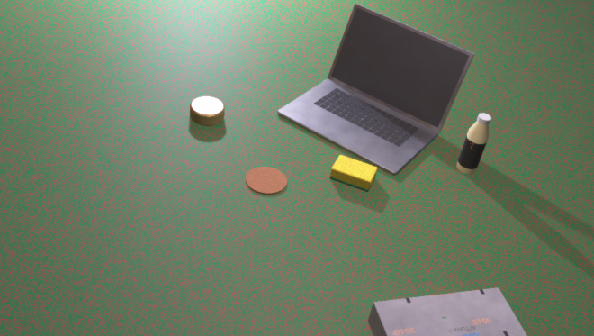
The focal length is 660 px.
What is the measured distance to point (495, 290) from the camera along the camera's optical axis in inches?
48.71

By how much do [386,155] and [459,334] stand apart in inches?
22.39

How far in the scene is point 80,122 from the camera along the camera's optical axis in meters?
1.576

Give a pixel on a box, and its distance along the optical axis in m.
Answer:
(445, 331), 1.146 m

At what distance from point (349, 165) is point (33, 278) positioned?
707 millimetres

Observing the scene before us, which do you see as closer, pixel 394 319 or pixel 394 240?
pixel 394 319

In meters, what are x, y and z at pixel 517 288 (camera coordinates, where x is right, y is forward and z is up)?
(0.448, 1.325, -0.246)

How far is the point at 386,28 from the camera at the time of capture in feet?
5.748

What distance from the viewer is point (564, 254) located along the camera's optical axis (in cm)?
142.4

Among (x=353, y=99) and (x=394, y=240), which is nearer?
(x=394, y=240)

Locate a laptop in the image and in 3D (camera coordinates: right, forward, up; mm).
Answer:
[383,91], at (235, 1779, 207)

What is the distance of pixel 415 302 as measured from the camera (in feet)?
3.905

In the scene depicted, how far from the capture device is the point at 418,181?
5.123 feet

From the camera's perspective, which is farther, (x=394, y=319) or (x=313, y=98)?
(x=313, y=98)

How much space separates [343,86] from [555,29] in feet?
3.323

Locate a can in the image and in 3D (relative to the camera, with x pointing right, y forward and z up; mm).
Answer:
(207, 111), at (-218, 1616, 138)

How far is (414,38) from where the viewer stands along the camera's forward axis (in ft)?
5.634

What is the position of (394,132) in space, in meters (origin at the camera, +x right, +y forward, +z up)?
(0.252, 1.689, 0.090)

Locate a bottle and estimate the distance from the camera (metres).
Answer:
[474,145], 1.559 metres

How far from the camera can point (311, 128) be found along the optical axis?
5.436ft

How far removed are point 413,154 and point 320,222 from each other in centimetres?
35.7
